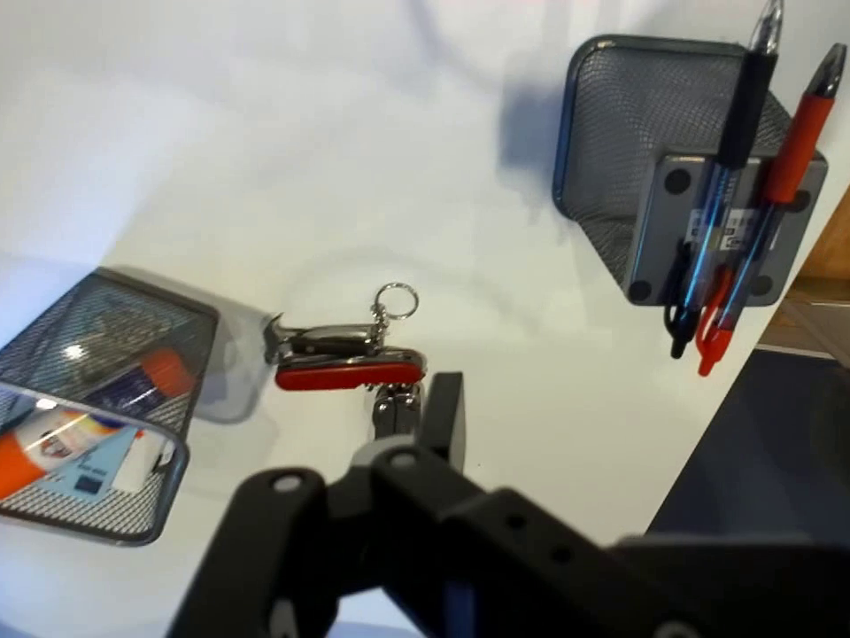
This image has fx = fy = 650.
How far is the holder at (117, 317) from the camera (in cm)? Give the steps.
True size: about 13.5 cm
Edge pixels: (42, 524), (103, 269)
Apparent size = sqrt((103 - 42)^2 + (524 - 269)^2) = 262 px
Depth = focal length * true size / apparent size = 650 * 13.5 / 262 = 33.5 cm
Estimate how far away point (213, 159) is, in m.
0.330
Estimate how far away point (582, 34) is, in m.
0.311
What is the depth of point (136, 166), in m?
0.329
